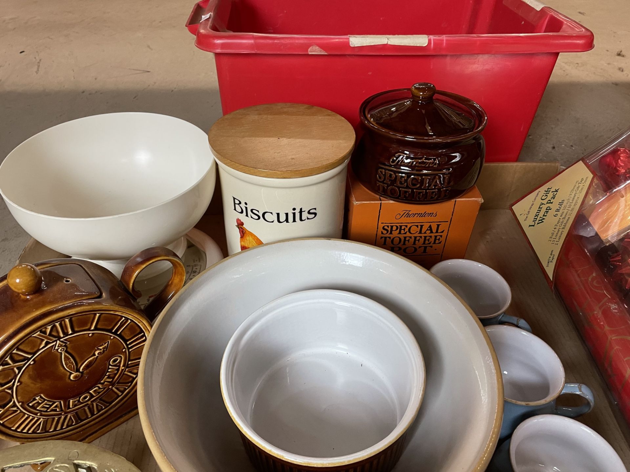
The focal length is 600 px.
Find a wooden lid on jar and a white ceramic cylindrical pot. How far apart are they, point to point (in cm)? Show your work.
Wooden lid on jar: pixel (282, 140), depth ≈ 60.7 cm
White ceramic cylindrical pot: pixel (282, 172), depth ≈ 56.5 cm
Offset in the image plane ≈ 3.7 cm
Depth offset = 60.7 - 56.5 = 4.2 cm
Distance = √(offset in the image plane² + depth offset²) = √(3.7² + 4.2²) = 5.6 cm
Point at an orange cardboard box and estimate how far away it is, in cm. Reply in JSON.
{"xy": [411, 223], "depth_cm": 68.1}
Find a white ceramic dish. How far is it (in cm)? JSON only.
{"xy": [322, 378], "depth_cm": 60.6}
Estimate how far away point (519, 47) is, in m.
0.690
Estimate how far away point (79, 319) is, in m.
0.502
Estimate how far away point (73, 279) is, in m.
0.513
